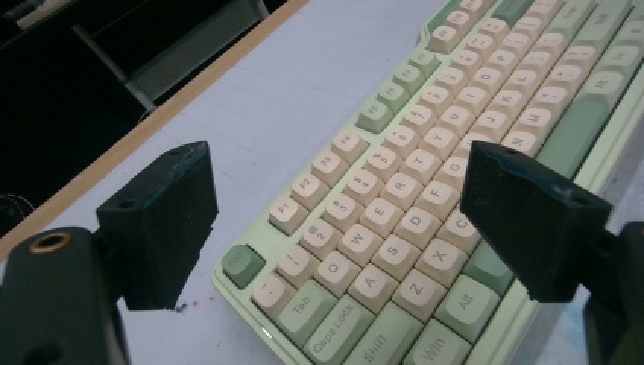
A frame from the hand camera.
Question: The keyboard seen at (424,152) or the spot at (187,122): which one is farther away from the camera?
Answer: spot at (187,122)

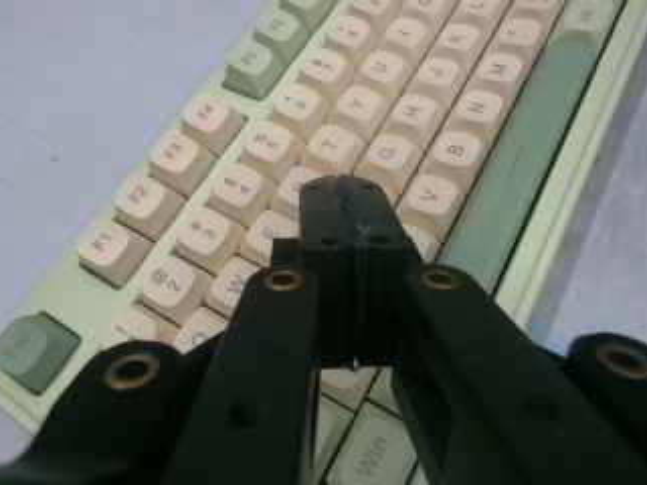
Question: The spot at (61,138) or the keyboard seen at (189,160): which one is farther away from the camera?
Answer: spot at (61,138)

